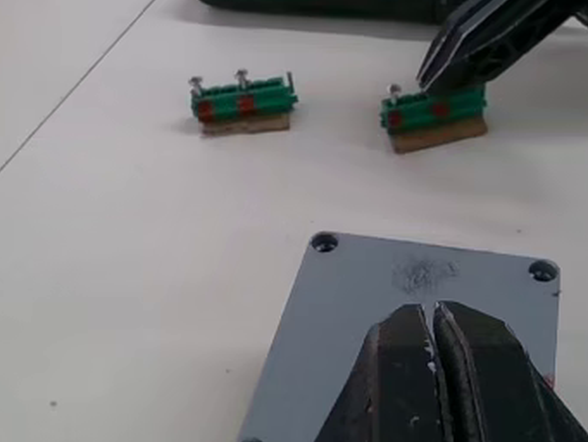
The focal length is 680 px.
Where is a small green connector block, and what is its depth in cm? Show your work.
Position in the image: (419, 119)
Edge pixels: (381, 119), (483, 119)
Size in the image = 483 - 381 = 102 px
True size ≈ 4.7 cm
Depth = focal length · true size / size in the image = 680 · 4.7 / 102 = 31.3 cm
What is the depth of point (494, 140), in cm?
30.6
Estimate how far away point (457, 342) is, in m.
0.08
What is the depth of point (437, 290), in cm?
18.8
